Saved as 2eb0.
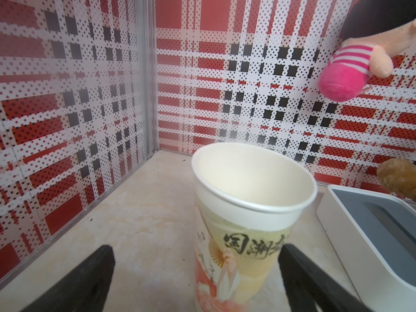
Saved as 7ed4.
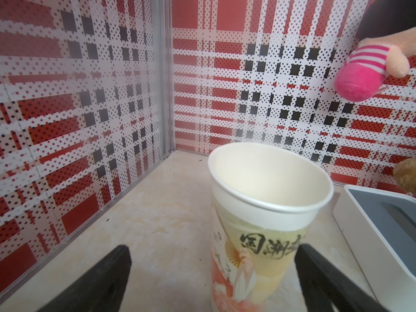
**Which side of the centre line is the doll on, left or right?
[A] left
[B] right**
[B]

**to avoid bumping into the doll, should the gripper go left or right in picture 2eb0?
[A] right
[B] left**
[B]

